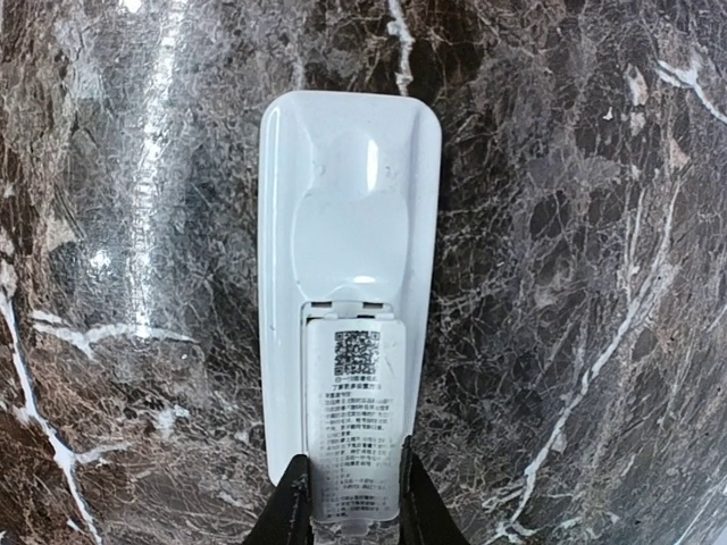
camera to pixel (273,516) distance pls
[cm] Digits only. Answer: 6.5
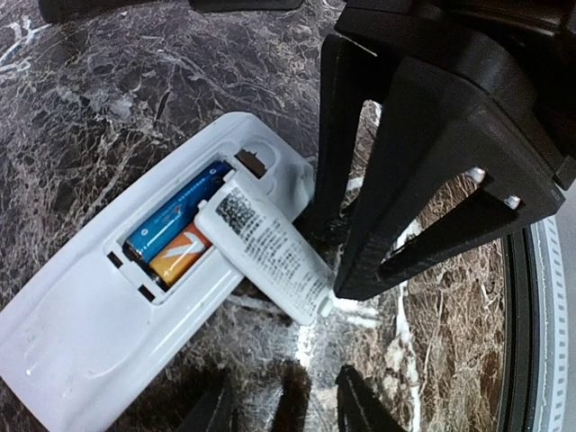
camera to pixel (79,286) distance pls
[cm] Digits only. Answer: 7.3
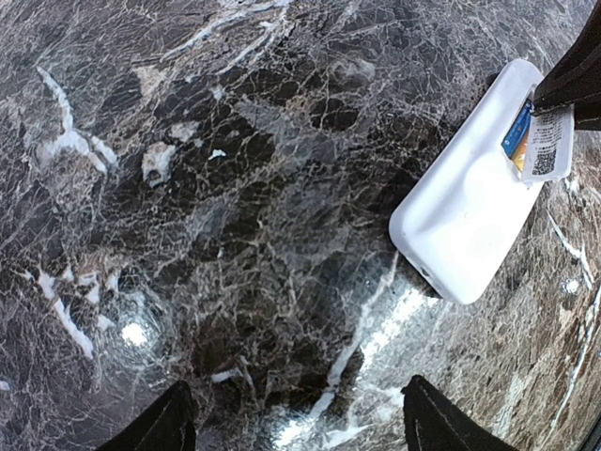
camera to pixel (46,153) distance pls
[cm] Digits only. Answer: 10.3
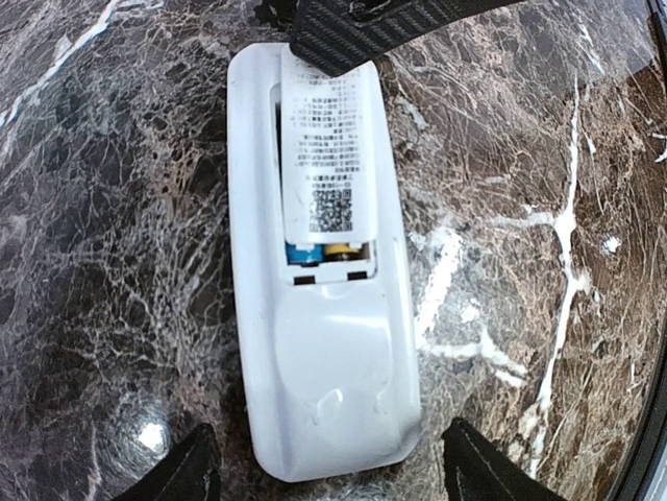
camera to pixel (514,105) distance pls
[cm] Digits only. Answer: 13.7
